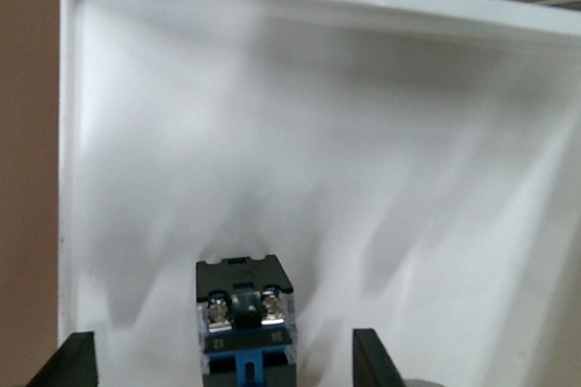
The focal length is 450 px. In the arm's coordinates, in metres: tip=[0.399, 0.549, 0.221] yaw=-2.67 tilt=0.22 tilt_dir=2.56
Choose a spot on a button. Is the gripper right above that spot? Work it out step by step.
Button: pixel (245, 344)
Spot straight below the gripper: (224, 339)
Error right in the picture ≈ 0.005 m
Error up in the picture ≈ 0.015 m
Picture right, in the arm's axes = (cos(yaw), sin(yaw)) = (cos(-2.67), sin(-2.67)) = (-0.891, -0.454)
Picture up, in the arm's axes = (-sin(yaw), cos(yaw)) = (0.454, -0.891)
Move = error right * picture right + error up * picture up = 0.005 * (-0.891, -0.454) + 0.015 * (0.454, -0.891) = (0.002, -0.016) m
New position = tip + move = (0.399, 0.549) + (0.002, -0.016) = (0.401, 0.533) m
Length of the move = sqrt(0.002^2 + (-0.016)^2) = 0.016 m
Lined up (within 0.02 m)? 0.016 < 0.02, so yes
